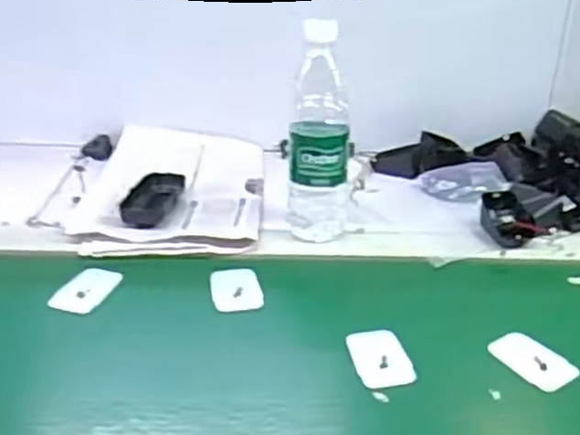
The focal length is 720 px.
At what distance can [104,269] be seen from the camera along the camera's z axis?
724 mm

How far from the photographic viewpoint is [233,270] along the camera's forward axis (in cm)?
71.9

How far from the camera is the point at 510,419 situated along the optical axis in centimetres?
56.6

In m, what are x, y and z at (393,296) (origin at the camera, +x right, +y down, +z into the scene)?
(0.102, 0.078, 0.707)

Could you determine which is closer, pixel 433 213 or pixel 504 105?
pixel 433 213

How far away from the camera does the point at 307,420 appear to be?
54.7 cm

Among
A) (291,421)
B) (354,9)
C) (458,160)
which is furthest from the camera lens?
(354,9)

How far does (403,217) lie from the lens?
81.6 centimetres

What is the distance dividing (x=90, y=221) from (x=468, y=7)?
0.58m

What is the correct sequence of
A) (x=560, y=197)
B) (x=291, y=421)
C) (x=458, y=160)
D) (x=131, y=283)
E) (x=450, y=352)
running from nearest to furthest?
(x=291, y=421) < (x=450, y=352) < (x=131, y=283) < (x=560, y=197) < (x=458, y=160)

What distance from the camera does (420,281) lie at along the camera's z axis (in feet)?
2.38

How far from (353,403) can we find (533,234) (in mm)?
322

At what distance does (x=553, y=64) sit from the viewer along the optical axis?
3.088 feet

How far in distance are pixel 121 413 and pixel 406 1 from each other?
70.2 centimetres

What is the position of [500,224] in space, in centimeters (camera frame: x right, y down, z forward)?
(22.8, 0.7, 77.1)

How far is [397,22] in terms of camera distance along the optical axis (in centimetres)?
101.8

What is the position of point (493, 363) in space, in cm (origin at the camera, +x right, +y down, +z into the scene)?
(17.3, 12.4, 60.3)

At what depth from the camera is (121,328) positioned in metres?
0.66

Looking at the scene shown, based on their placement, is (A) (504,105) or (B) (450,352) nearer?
(B) (450,352)

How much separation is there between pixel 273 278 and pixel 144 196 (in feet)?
0.69

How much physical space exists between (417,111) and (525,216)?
327 millimetres

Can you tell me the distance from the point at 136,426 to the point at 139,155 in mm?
466

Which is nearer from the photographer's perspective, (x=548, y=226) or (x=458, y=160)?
(x=548, y=226)
